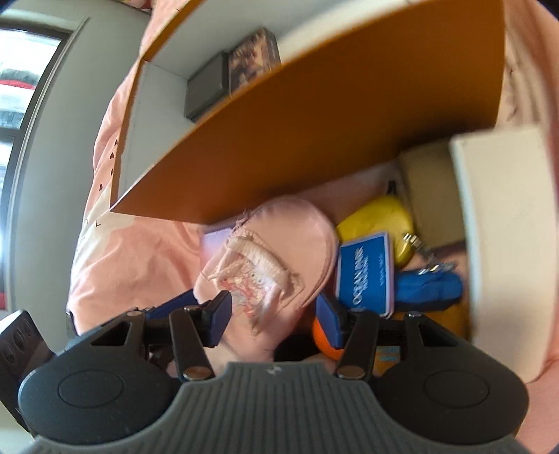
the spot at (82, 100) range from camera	101.9 cm
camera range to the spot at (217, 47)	25.6 cm
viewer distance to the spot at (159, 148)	25.8 cm
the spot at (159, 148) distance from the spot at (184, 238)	11.2 cm
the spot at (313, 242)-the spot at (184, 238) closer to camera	the spot at (313, 242)
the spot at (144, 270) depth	28.4 cm
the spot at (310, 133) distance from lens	12.5 cm
